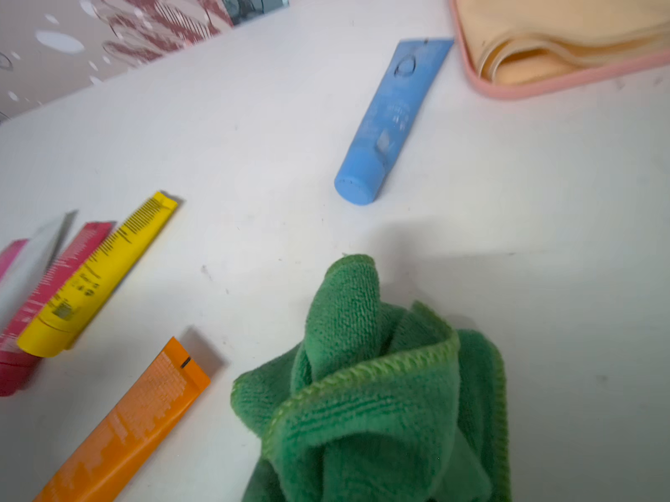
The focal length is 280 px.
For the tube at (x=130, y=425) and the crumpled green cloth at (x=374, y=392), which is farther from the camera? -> The tube lies farther out.
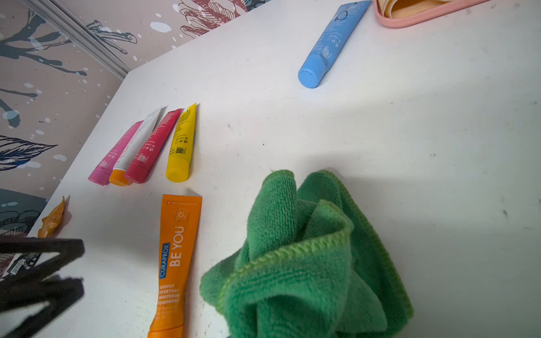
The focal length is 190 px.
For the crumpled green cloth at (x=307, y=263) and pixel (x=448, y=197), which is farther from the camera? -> Pixel (x=448, y=197) lies farther out.
